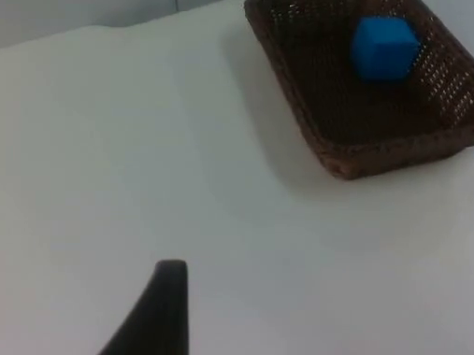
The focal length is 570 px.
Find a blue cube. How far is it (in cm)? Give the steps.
Location: (386, 47)
Endpoints: (351, 49), (420, 49)
Apparent size = 420 - 351 = 69 px
True size ≈ 7.3 cm
Distance = focal length * true size / apparent size = 570 * 7.3 / 69 = 60.3 cm
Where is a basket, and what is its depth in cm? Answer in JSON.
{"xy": [290, 87], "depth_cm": 55.8}
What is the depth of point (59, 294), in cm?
47.8
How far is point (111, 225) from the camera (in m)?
0.528
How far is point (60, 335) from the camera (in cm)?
45.1
